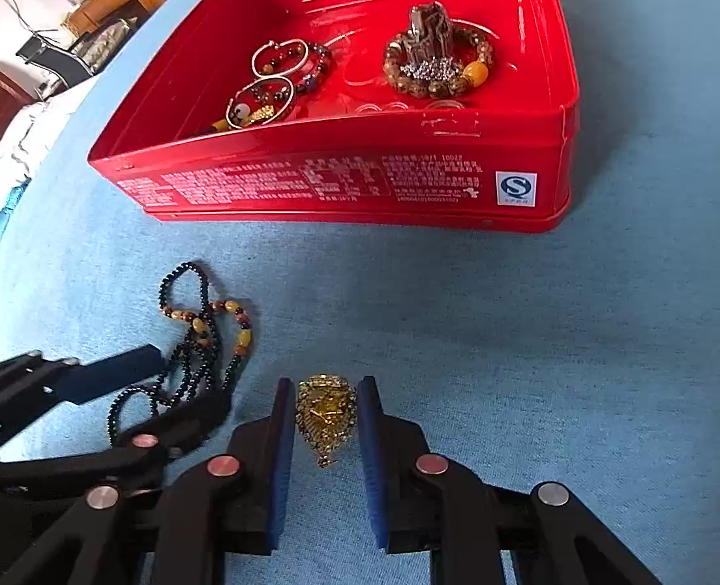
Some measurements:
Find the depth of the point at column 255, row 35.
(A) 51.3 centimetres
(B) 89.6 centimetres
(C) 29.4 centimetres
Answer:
C
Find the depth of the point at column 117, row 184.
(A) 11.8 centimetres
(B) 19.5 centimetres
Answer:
B
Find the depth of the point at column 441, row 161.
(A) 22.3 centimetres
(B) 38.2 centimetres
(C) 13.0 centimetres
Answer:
C
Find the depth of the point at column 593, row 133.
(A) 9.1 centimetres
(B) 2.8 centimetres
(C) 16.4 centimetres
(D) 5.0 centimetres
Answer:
C
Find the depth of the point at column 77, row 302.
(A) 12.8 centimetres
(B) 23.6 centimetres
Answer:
B
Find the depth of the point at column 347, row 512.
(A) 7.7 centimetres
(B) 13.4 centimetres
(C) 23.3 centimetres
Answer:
B
